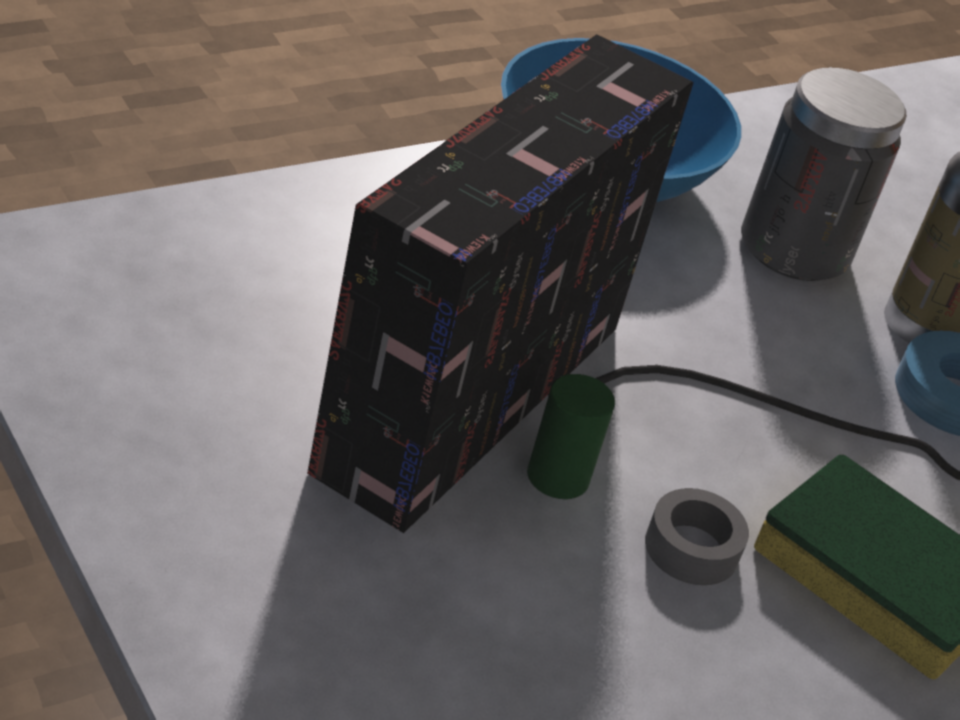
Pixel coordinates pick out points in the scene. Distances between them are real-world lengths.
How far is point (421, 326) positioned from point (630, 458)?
0.639 feet

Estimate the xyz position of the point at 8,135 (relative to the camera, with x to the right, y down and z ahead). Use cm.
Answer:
(-67.8, -32.3, 257.3)

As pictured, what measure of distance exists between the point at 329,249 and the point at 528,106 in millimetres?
206

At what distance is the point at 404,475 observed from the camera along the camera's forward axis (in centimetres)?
85.4

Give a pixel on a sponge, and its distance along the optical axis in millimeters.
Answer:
(872, 560), 885 millimeters

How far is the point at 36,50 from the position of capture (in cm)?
274.9

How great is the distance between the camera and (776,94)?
126.5 centimetres

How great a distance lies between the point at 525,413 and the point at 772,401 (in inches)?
5.80

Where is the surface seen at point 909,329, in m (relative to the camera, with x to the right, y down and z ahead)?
(0.256, -0.018, 1.068)

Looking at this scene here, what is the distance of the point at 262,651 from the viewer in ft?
2.639

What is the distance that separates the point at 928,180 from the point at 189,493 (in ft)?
1.954

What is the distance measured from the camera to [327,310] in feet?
3.255

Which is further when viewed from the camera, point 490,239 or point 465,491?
point 465,491

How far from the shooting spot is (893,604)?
865 mm

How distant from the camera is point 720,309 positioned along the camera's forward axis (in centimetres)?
106.2

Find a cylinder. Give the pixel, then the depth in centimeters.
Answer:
(570,436), 88.6 centimeters

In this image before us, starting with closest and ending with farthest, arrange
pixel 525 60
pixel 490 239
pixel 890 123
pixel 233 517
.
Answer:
pixel 490 239, pixel 233 517, pixel 890 123, pixel 525 60

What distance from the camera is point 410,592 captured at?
848 mm

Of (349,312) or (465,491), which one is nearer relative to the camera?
(349,312)
